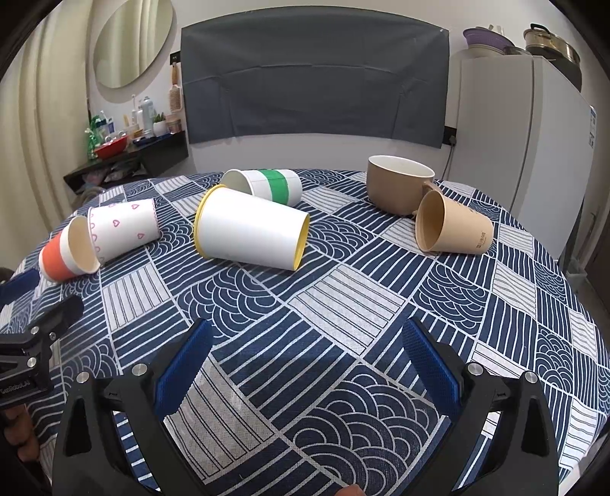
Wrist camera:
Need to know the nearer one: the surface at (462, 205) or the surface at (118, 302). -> The surface at (118, 302)
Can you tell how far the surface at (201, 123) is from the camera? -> About 0.878 m
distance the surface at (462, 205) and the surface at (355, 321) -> About 0.181 m
